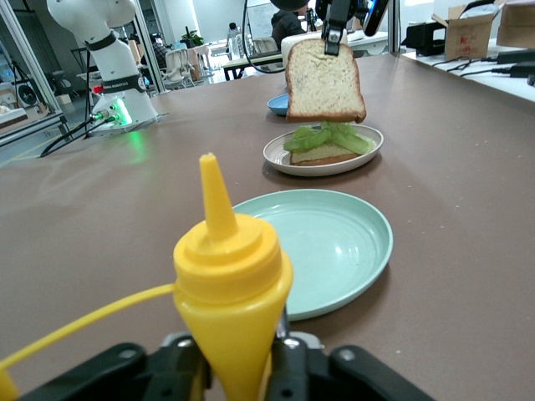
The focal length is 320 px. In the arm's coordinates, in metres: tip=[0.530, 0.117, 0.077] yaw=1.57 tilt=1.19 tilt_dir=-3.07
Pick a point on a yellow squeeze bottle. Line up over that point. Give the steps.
Yellow squeeze bottle: at (235, 273)
Spot straight below the gripper: below the picture
Offset right in the picture: about 0.013 m
Offset up in the picture: about -0.043 m (as if seen from straight overhead; perspective puts the point's pixel above the landing spot)
Picture right, in the arm's axes = (cos(yaw), sin(yaw)) = (cos(1.57), sin(1.57)) = (0.001, 1.000)
Picture up, in the arm's axes = (-sin(yaw), cos(yaw)) = (-1.000, 0.001)
Move = offset right * picture right + offset up * picture up = 0.013 * (0.001, 1.000) + (-0.043) * (-1.000, 0.001) = (0.043, 0.013) m
New position = tip + move = (0.530, 0.117) + (0.043, 0.013) = (0.573, 0.130) m
Distance to move = sqrt(0.043^2 + 0.013^2) = 0.045 m
Already lined up (within 0.02 m)? 0.045 >= 0.02, so no
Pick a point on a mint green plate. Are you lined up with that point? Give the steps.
Mint green plate: at (337, 238)
Spot straight below the gripper: below the picture
Offset right in the picture: about 0.071 m
Offset up in the picture: about 0.161 m
Picture right, in the arm's axes = (cos(yaw), sin(yaw)) = (cos(1.57), sin(1.57)) = (0.001, 1.000)
Picture up, in the arm's axes = (-sin(yaw), cos(yaw)) = (-1.000, 0.001)
Move = offset right * picture right + offset up * picture up = 0.071 * (0.001, 1.000) + 0.161 * (-1.000, 0.001) = (-0.161, 0.071) m
New position = tip + move = (0.530, 0.117) + (-0.161, 0.071) = (0.369, 0.188) m
Distance to move = sqrt((-0.161)^2 + 0.071^2) = 0.176 m
Lined up (within 0.02 m)? 0.176 >= 0.02, so no
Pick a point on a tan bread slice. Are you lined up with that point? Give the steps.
Tan bread slice: at (323, 83)
Spot straight below the gripper: below the picture
Offset right in the picture: about 0.108 m
Offset up in the picture: about 0.405 m
Picture right, in the arm's axes = (cos(yaw), sin(yaw)) = (cos(1.57), sin(1.57)) = (0.001, 1.000)
Picture up, in the arm's axes = (-sin(yaw), cos(yaw)) = (-1.000, 0.001)
Move = offset right * picture right + offset up * picture up = 0.108 * (0.001, 1.000) + 0.405 * (-1.000, 0.001) = (-0.405, 0.108) m
New position = tip + move = (0.530, 0.117) + (-0.405, 0.108) = (0.125, 0.225) m
Distance to move = sqrt((-0.405)^2 + 0.108^2) = 0.419 m
Lined up (within 0.02 m)? 0.419 >= 0.02, so no
